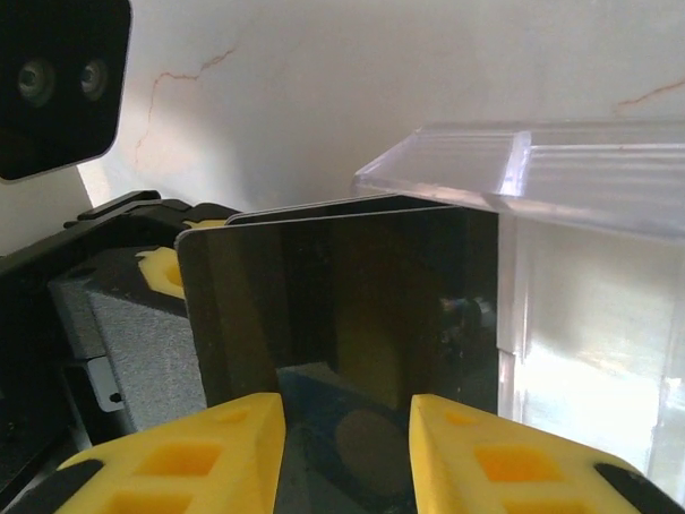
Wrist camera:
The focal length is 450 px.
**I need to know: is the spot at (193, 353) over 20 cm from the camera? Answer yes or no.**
no

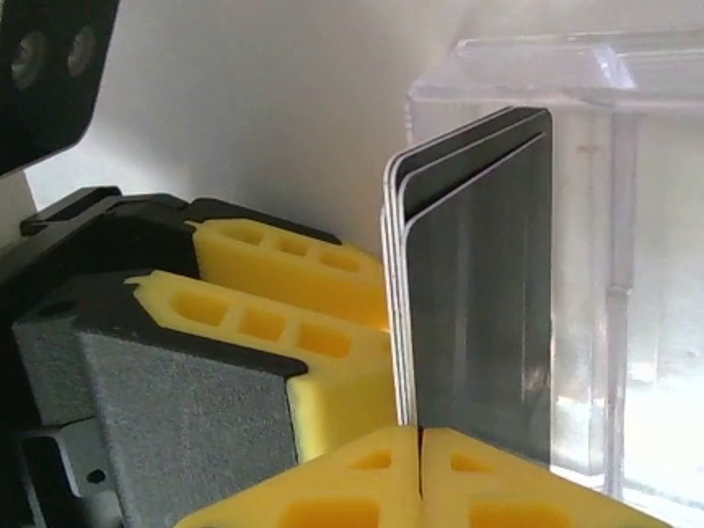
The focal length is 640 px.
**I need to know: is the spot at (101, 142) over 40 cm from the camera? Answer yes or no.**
no

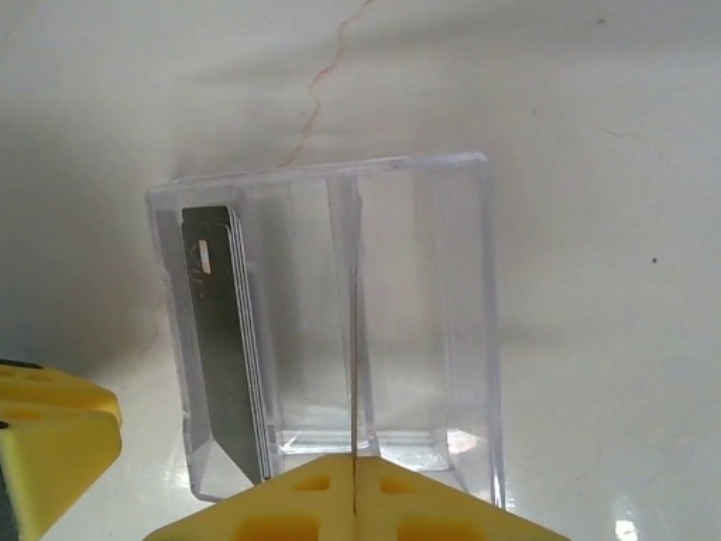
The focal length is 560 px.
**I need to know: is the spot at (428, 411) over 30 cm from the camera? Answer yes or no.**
no

